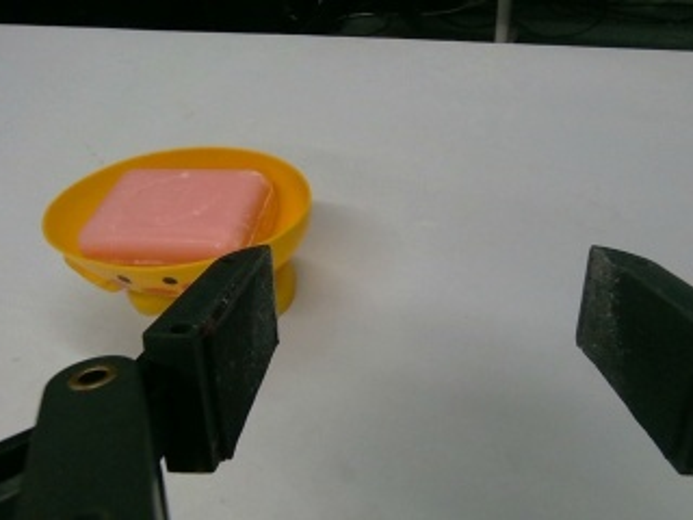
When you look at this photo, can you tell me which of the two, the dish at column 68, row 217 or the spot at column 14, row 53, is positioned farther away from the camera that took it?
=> The spot at column 14, row 53.
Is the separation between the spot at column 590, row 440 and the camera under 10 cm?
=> Nope.
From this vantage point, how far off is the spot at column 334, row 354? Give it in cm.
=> 21.7 cm.
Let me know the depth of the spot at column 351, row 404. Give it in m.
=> 0.201 m.
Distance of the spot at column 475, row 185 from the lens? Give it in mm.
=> 266 mm.
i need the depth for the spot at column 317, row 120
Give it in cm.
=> 33.2 cm.
